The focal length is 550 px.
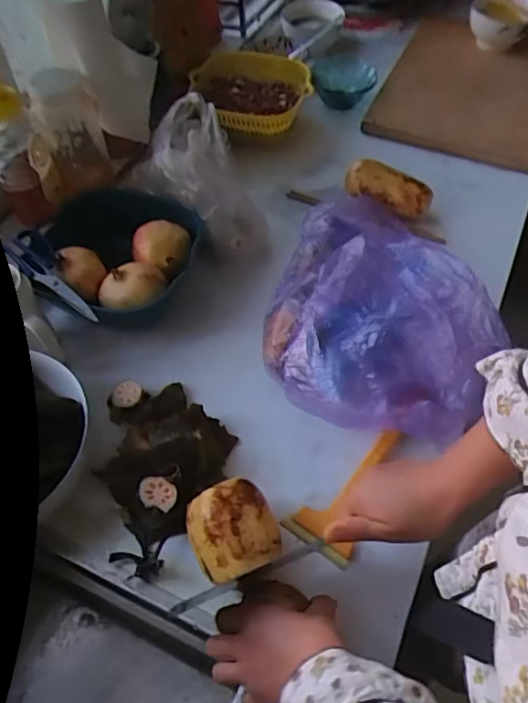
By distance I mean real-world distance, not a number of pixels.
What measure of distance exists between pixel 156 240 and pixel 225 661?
0.468m

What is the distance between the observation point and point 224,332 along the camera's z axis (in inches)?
28.33

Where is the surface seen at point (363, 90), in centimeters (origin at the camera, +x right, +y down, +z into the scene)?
(16.3, -43.0, 90.7)

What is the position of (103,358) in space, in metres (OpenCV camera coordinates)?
(-0.195, 0.008, 0.668)

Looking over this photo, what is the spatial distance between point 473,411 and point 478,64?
2.387ft

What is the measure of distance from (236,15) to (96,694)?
104.2 cm

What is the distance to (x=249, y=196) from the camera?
754 millimetres

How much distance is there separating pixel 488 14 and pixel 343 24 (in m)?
0.260

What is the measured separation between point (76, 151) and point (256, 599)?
1.923 feet

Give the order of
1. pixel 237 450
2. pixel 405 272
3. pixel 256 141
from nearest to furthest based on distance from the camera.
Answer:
pixel 237 450, pixel 405 272, pixel 256 141

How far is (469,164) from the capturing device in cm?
86.6

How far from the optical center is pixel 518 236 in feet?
2.847

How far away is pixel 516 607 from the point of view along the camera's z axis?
0.220 m

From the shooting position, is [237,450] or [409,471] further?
[237,450]

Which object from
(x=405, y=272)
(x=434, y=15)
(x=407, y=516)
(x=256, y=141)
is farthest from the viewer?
(x=434, y=15)

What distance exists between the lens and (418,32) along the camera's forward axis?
104.7 cm

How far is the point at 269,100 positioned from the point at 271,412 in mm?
526

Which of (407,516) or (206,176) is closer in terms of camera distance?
(407,516)

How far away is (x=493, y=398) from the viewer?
401 millimetres

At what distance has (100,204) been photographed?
0.731 meters

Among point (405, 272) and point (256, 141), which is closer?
point (405, 272)

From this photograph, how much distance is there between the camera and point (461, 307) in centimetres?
65.3

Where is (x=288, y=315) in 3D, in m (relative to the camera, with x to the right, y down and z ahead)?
(0.028, -0.042, 0.636)
